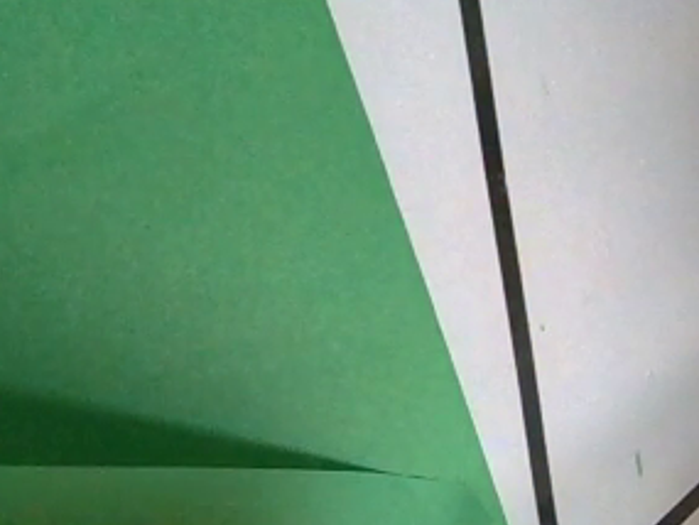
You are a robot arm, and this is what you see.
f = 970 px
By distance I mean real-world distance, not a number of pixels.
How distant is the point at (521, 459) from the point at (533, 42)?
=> 5.2 centimeters
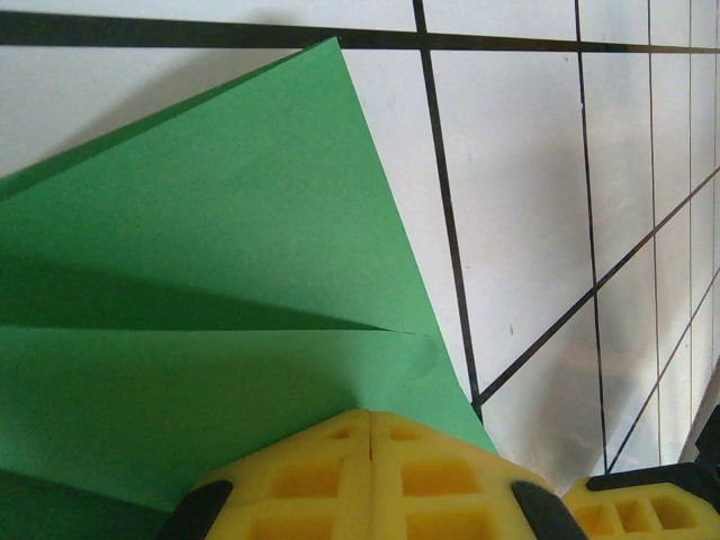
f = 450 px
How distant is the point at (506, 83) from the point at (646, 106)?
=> 15.4 centimeters
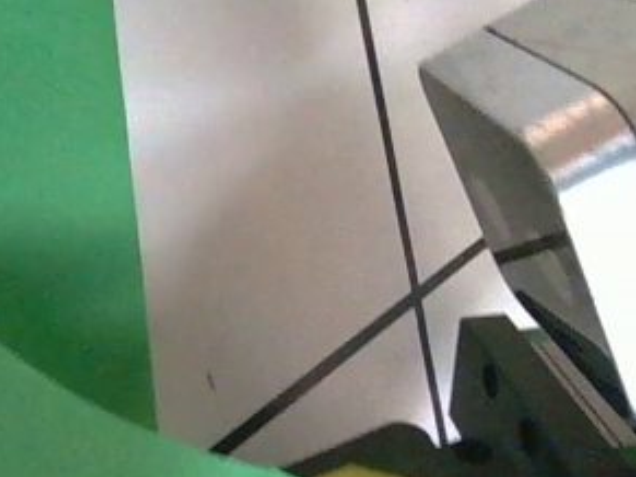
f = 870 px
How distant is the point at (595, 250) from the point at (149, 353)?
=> 7.8 centimeters
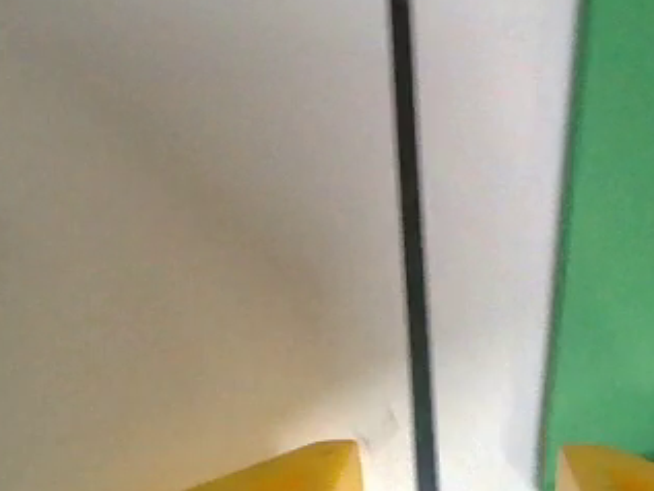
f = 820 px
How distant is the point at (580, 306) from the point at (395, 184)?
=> 4.4 centimeters
